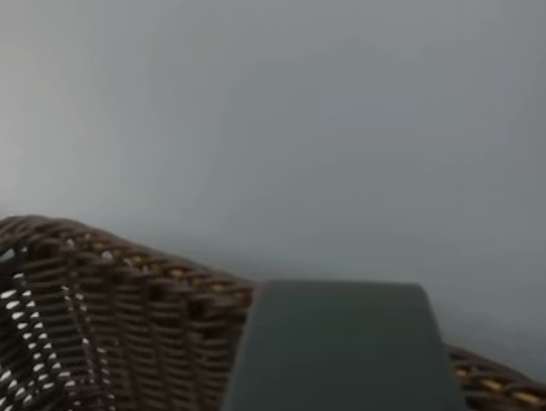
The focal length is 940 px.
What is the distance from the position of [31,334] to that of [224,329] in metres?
0.11

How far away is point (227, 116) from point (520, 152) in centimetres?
11.5

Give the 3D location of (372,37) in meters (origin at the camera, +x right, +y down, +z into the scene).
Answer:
(0.031, -0.052, 0.293)

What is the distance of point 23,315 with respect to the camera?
0.42 m

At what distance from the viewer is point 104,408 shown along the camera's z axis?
440mm

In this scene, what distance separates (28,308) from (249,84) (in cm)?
15.6

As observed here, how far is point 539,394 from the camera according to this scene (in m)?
0.30

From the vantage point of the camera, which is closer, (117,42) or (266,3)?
(266,3)

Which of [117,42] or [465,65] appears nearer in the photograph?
[465,65]

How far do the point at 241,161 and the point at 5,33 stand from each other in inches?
4.26

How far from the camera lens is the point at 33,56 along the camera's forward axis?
39.1cm

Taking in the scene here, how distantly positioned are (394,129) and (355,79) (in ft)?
0.07

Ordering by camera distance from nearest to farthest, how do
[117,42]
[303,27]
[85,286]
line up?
[303,27] → [117,42] → [85,286]

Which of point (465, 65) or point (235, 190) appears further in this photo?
point (235, 190)

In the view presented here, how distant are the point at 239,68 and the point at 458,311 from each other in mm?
129

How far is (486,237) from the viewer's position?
33.3 cm

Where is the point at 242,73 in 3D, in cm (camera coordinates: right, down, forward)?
(-1.1, -4.7, 33.5)

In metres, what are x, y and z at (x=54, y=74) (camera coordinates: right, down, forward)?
(-0.089, -0.053, 0.394)

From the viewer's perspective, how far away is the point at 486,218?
327mm

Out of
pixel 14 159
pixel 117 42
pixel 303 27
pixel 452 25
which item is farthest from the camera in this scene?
pixel 14 159

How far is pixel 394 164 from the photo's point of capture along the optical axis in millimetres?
332

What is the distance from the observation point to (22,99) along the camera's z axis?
0.42 metres

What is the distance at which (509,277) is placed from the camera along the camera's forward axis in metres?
0.34
